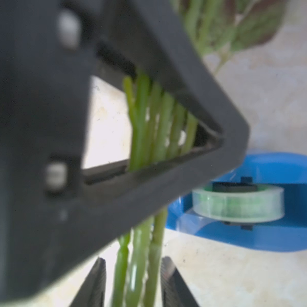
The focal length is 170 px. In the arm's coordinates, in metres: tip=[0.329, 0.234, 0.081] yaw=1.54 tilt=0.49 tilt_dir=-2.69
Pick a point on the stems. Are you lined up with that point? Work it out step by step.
Stems: at (138, 254)
Spot straight below the gripper: (135, 257)
Offset right in the image ≈ 0.008 m
Offset up in the image ≈ 0.018 m
Image right, in the arm's axes = (cos(yaw), sin(yaw)) = (cos(1.54), sin(1.54)) = (0.031, 1.000)
Image up, in the arm's axes = (-sin(yaw), cos(yaw)) = (-1.000, 0.031)
Move = offset right × image right + offset up × image up = 0.008 × (0.031, 1.000) + 0.018 × (-1.000, 0.031) = (-0.018, 0.009) m
Goal = tip + move = (0.329, 0.234) + (-0.018, 0.009) = (0.311, 0.243) m
Length of the move = √((-0.018)² + 0.009²) = 0.02012 m
Lined up (within 0.02 m)? 0.02012 ≥ 0.02, so no
